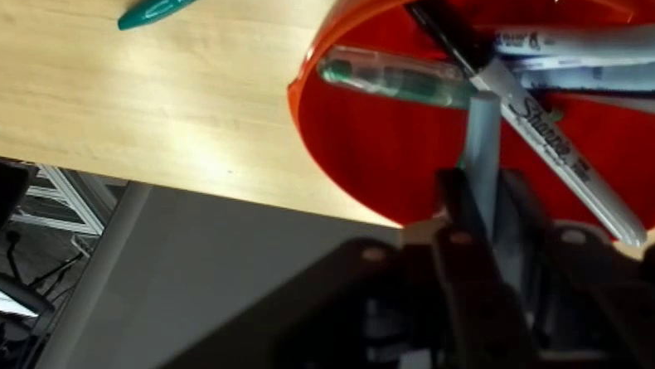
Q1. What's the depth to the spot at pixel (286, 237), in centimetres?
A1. 129.8 centimetres or so.

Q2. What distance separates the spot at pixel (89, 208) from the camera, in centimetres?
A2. It's roughly 211.0 centimetres from the lens.

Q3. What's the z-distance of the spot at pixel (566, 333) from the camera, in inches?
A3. Depth: 4.5 inches.

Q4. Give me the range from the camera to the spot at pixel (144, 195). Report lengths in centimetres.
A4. That's 127.7 centimetres.

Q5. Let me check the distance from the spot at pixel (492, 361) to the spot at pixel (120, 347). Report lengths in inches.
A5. Straight line: 45.6 inches.

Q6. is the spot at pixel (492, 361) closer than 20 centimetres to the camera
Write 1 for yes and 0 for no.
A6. 1

